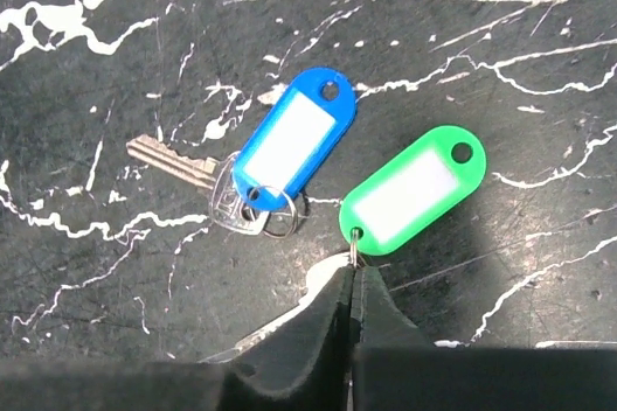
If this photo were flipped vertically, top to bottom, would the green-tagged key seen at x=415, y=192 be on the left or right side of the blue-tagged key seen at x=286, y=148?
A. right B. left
A
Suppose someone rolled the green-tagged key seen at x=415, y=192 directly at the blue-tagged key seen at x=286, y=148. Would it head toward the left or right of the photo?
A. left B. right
A
